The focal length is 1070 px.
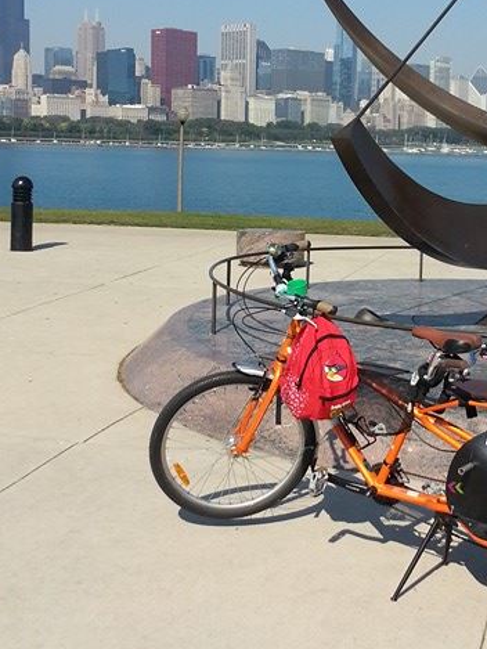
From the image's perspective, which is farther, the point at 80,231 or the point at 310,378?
the point at 80,231

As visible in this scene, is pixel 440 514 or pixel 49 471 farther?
pixel 49 471

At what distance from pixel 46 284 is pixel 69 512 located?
6.45m

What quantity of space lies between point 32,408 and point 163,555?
92.1 inches

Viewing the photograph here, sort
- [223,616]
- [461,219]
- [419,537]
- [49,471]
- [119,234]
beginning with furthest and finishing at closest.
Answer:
[119,234] > [461,219] > [49,471] > [419,537] > [223,616]

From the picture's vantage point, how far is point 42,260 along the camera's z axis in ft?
41.5

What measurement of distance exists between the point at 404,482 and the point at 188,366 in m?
2.39

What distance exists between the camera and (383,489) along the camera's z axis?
13.3 feet

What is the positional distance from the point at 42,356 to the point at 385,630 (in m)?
4.51

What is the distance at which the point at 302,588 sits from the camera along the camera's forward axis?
12.6 ft

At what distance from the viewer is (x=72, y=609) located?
373cm

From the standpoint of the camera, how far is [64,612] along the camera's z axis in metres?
3.71

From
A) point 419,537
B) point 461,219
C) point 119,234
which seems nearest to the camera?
point 419,537

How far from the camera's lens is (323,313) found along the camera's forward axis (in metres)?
4.17

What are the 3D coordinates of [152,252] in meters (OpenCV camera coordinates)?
(-1.14, -0.92, 13.76)

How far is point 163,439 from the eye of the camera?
4.35 meters

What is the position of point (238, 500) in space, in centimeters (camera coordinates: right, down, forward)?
(-2, 73, 461)

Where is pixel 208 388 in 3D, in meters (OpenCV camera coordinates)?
(-0.14, 0.25, 4.29)

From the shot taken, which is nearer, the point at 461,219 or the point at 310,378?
the point at 310,378

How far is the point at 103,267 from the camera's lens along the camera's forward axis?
1218cm

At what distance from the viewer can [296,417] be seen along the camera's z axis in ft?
13.7

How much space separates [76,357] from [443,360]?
4108 mm

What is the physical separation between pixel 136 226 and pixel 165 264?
4.86 meters
